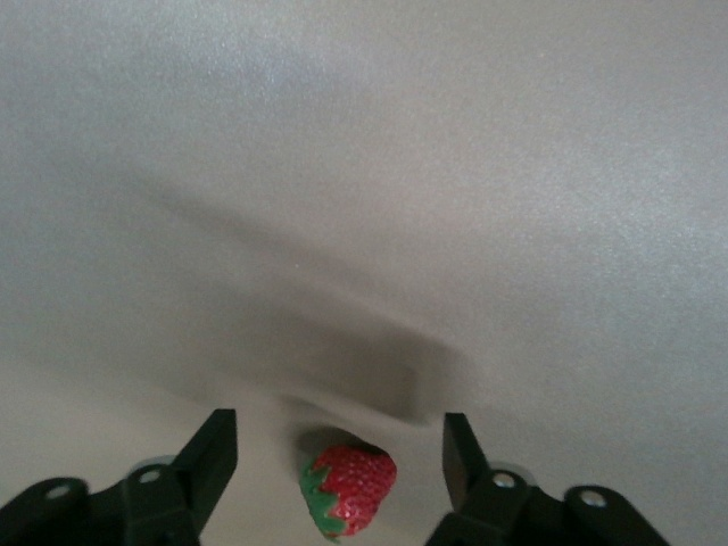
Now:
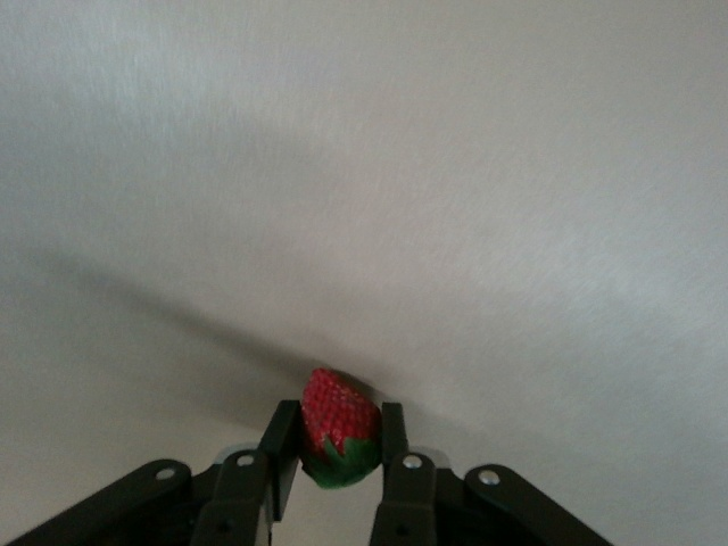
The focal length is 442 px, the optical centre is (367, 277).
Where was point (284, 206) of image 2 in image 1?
[486, 184]
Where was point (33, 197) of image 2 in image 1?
[228, 181]
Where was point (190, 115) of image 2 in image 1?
[388, 88]
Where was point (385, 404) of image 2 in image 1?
on the gripper
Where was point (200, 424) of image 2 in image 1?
[388, 403]
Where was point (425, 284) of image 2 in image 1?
[635, 265]
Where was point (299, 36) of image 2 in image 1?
out of view
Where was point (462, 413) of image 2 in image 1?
[661, 398]
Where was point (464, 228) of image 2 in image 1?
[686, 203]
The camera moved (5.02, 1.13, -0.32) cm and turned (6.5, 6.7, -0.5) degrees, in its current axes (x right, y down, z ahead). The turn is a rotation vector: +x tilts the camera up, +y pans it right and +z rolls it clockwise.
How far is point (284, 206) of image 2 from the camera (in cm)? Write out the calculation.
In image 1: (486, 184)
Lens distortion: small
Corrected for the turn = (486, 184) rotated by (-6.5, -6.7, 0.5) degrees = (431, 238)
Shift in x = 431 - 284 = 147 px
Pixels from centre = 431 - 367 = 64 px
Depth = (focal length · move right - pixels from centre · move ahead) / shift = (442 · 5.02 - 64 · (-0.32)) / 147 = (2218.84 - (-20.48)) / 147 = 2239.32 / 147 = 15.2 cm
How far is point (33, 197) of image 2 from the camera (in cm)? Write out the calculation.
In image 1: (228, 181)
Lens distortion: small
Corrected for the turn = (228, 181) rotated by (-6.5, -6.7, 0.5) degrees = (173, 228)
Shift in x = 173 - 33 = 140 px
Pixels from centre = 173 - 367 = -194 px
Depth = (focal length · move right - pixels from centre · move ahead) / shift = (442 · 5.02 - (-194) · (-0.32)) / 140 = (2218.84 - 62.08) / 140 = 2156.76 / 140 = 15.4 cm
